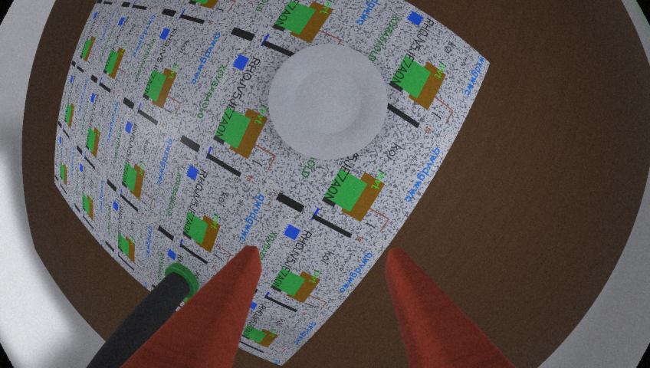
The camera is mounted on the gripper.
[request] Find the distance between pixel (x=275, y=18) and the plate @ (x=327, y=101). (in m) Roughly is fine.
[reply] 0.17
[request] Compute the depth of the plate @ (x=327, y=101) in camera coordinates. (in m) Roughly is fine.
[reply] 0.32
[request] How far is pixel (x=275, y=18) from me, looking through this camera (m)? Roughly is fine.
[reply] 0.30
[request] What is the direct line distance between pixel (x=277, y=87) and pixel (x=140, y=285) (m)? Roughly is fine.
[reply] 1.93
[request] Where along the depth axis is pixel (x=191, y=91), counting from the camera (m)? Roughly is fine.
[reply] 0.33
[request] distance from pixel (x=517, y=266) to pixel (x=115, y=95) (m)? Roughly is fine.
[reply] 2.05
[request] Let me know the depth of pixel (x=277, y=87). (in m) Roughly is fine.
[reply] 0.31
